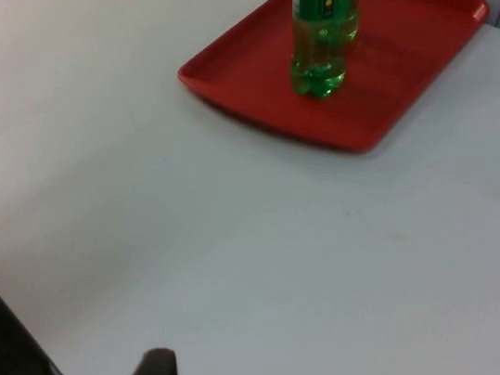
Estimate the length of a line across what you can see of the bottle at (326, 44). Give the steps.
True size ≈ 5.4 cm
Edge pixels: (294, 43), (344, 45)
Size in the image = √((344 − 294)² + (45 − 43)²) = 50 px
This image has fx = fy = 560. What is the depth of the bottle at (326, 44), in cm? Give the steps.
Distance from the camera = focal length × true size / size in the image = 560 × 5.4 / 50 = 60.5 cm
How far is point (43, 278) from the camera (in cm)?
51.2
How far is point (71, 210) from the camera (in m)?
0.568
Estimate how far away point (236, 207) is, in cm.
55.1
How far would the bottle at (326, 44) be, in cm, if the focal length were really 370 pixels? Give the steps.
Distance from the camera = focal length × true size / size in the image = 370 × 5.4 / 50 = 40.0 cm
